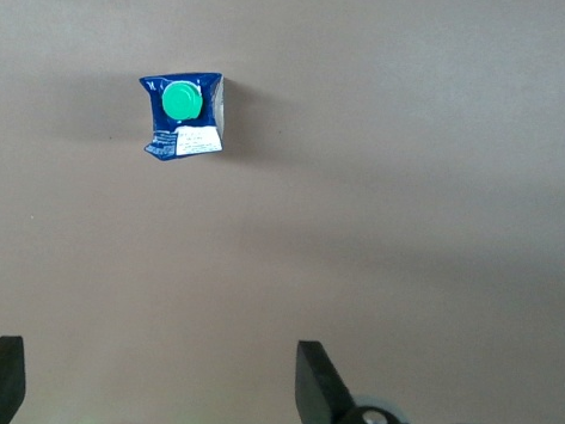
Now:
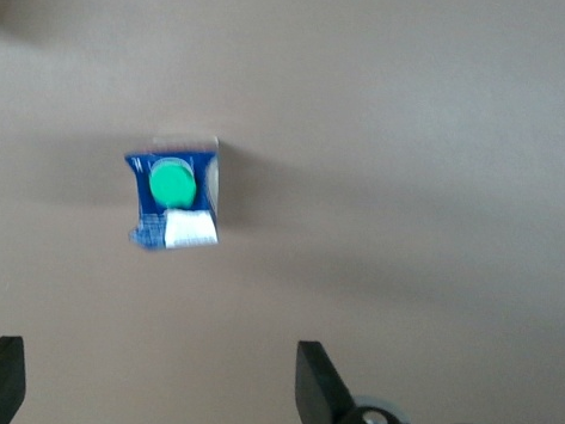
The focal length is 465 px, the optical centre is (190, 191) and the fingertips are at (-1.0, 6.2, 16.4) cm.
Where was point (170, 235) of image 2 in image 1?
[180, 147]
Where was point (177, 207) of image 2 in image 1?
[187, 121]
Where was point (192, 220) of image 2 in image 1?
[200, 133]
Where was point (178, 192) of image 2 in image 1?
[187, 110]
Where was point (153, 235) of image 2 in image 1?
[166, 150]
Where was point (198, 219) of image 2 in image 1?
[205, 132]
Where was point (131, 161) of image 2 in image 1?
[146, 84]
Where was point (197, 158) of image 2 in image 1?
[204, 80]
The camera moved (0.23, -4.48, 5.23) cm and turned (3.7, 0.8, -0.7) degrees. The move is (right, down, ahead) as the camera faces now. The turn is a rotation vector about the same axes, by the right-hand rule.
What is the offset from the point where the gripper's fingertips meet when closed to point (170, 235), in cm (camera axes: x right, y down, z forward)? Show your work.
Same point in image 1: (180, 147)
Lens distortion: small
Corrected for the turn = (180, 147) rotated by (-3.7, -0.8, 0.7) degrees = (174, 177)
Shift in y = 177 - 235 = -58 px
Pixels from centre = 177 - 191 = -14 px
Depth = (focal length · move down - pixels from centre · move ahead) / shift = (465 · (-4.48) - (-14) · 5.23) / (-58) = (-2083.2 - (-73.22)) / (-58) = -2009.98 / (-58) = 34.7 cm
Right of the camera = (x - centre x) · depth / focal length = (170 - 190) · 34.7 / 465 = -1.5 cm
Down from the camera = (y - centre y) · depth / focal length = (235 - 191) · 34.7 / 465 = 3.3 cm
From the fingertips = (right, down, depth) - fingertips = (-1.5, 3.3, 34.7) - (-1.0, 6.2, 16.4) = (-0.5, -2.9, 18.3) cm
Between the fingers? no
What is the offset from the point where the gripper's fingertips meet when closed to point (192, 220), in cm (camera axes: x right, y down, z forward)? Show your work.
Same point in image 1: (200, 133)
Lens distortion: small
Corrected for the turn = (200, 133) rotated by (-3.7, -0.8, 0.7) degrees = (194, 163)
Shift in y = 163 - 220 = -57 px
Pixels from centre = 163 - 191 = -28 px
Depth = (focal length · move down - pixels from centre · move ahead) / shift = (465 · (-4.48) - (-28) · 5.23) / (-57) = (-2083.2 - (-146.44)) / (-57) = -1936.76 / (-57) = 34.0 cm
Right of the camera = (x - centre x) · depth / focal length = (192 - 190) · 34.0 / 465 = 0.1 cm
Down from the camera = (y - centre y) · depth / focal length = (220 - 191) · 34.0 / 465 = 2.1 cm
From the fingertips = (right, down, depth) - fingertips = (0.1, 2.1, 34.0) - (-1.0, 6.2, 16.4) = (1.1, -4.1, 17.6) cm
Between the fingers? no
